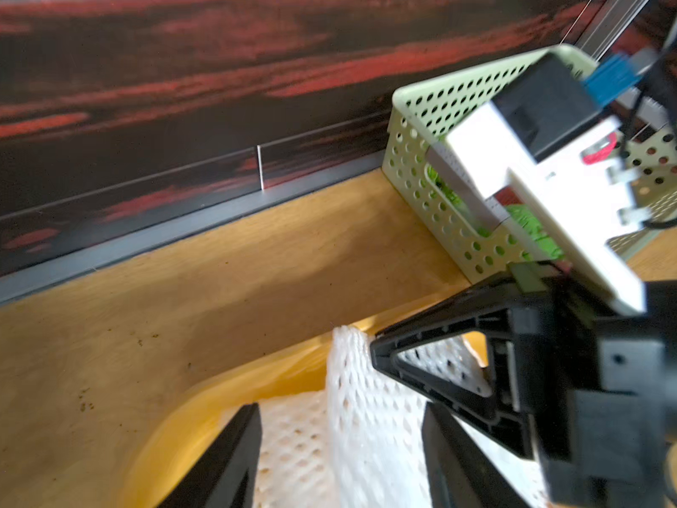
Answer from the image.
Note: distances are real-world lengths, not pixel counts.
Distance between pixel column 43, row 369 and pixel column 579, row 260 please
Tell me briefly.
Somewhere around 29.9 cm.
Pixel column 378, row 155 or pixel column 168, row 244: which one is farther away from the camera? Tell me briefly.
Pixel column 378, row 155.
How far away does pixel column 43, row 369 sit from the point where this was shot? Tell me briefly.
18.5 cm.
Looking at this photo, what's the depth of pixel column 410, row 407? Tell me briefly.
Roughly 14.8 cm.
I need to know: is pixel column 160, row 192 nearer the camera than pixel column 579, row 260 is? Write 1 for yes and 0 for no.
0
